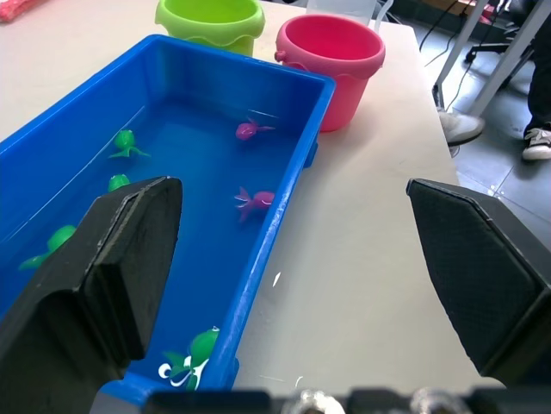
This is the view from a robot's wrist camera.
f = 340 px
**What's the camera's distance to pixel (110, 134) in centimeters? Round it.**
31 centimeters

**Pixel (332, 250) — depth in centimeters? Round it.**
30 centimeters

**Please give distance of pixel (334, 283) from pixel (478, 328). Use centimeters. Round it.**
21 centimeters

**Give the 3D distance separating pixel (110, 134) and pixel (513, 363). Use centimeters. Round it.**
33 centimeters

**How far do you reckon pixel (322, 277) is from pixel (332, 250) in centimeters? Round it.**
3 centimeters

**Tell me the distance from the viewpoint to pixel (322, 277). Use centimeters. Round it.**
28 centimeters

